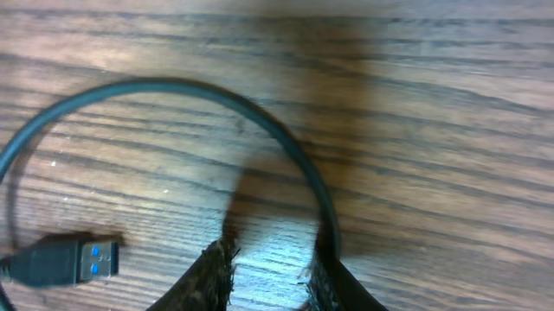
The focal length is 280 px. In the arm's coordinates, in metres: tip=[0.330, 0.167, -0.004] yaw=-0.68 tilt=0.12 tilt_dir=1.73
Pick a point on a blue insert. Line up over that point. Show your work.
Blue insert: at (94, 269)
Where the gripper would land: (274, 249)
Error right in the image ≈ -0.065 m
Error up in the image ≈ -0.009 m
Image right, in the arm's axes = (cos(yaw), sin(yaw)) = (cos(-0.68), sin(-0.68)) = (0.778, -0.629)
Image up, in the arm's axes = (-sin(yaw), cos(yaw)) = (0.629, 0.778)
Move = error right * image right + error up * image up = -0.065 * (0.778, -0.629) + (-0.009) * (0.629, 0.778) = (-0.056, 0.034) m
New position = tip + move = (0.330, 0.167) + (-0.056, 0.034) = (0.274, 0.201) m
Distance to move = sqrt((-0.056)^2 + 0.034^2) = 0.066 m
Already lined up (within 0.02 m)? 0.066 >= 0.02, so no
